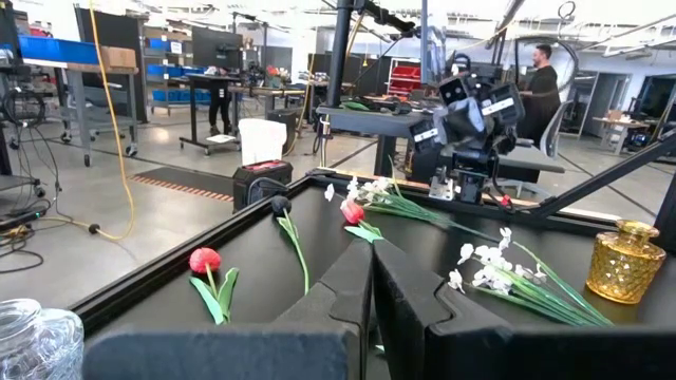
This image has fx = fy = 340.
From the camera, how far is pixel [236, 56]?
4.4 m
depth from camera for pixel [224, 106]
4.9 m
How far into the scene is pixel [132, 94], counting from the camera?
4.0 m
